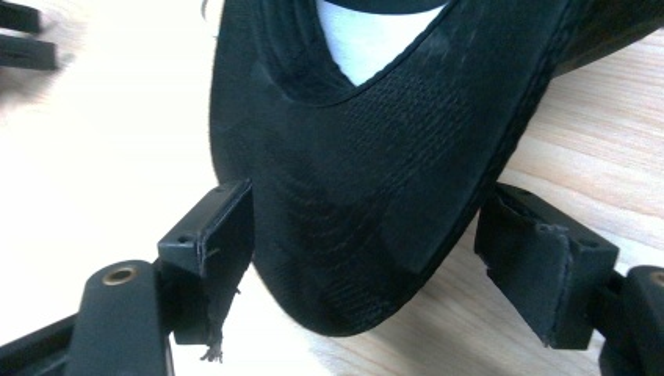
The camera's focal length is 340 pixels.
> what depth is the spot at pixel (21, 231) at
Options: 37.3 centimetres | 11.4 centimetres | 20.6 centimetres
20.6 centimetres
> What's the distance from my viewpoint to the spot at pixel (412, 314)?
Options: 44.9 centimetres | 6.9 centimetres | 12.9 centimetres | 24.0 centimetres
12.9 centimetres
> depth check: the spot at pixel (66, 46) vs the spot at pixel (525, 179), which is farther
Options: the spot at pixel (66, 46) | the spot at pixel (525, 179)
the spot at pixel (66, 46)
> how far away is the spot at pixel (85, 16) from the camera in this shot
Options: 34.4 centimetres | 69.0 centimetres
34.4 centimetres
> Tell me the distance between the camera and the spot at pixel (71, 43).
Options: 32.1 centimetres | 54.6 centimetres
32.1 centimetres
> The spot at pixel (495, 304) — depth?
Options: 6.5 centimetres | 12.3 centimetres
12.3 centimetres
> If I drew a straight line from the spot at pixel (412, 314) to the spot at pixel (21, 231), how long would it be?
Options: 15.1 centimetres | 23.4 centimetres
23.4 centimetres
> If I drew a straight line from the spot at pixel (495, 304) to the spot at pixel (66, 46), how long would it be?
Options: 22.5 centimetres | 73.8 centimetres | 40.8 centimetres | 133.6 centimetres
40.8 centimetres
